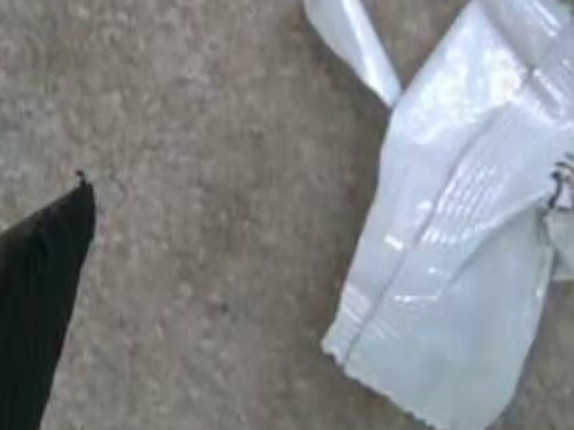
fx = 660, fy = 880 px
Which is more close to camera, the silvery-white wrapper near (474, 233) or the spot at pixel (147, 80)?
the silvery-white wrapper near (474, 233)

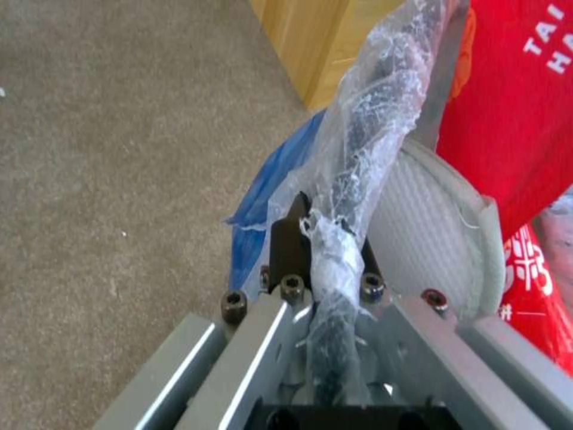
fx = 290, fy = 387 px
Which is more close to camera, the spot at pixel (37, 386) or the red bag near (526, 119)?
the red bag near (526, 119)

